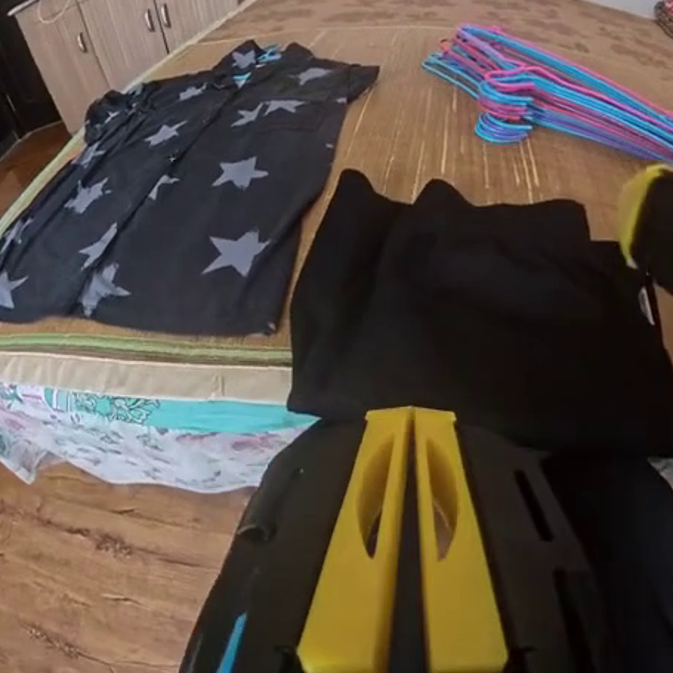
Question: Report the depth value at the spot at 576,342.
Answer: about 24.2 centimeters

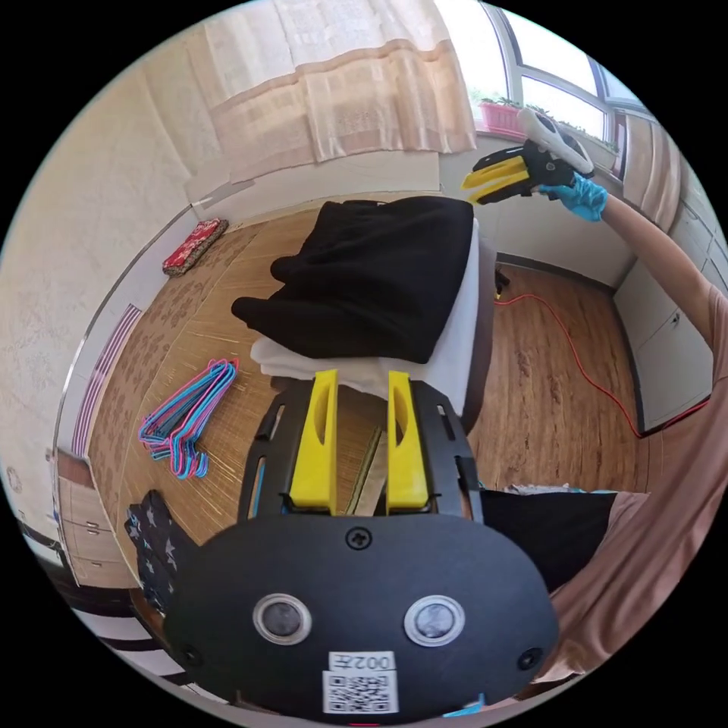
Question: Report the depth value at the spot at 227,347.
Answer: about 55.4 centimeters

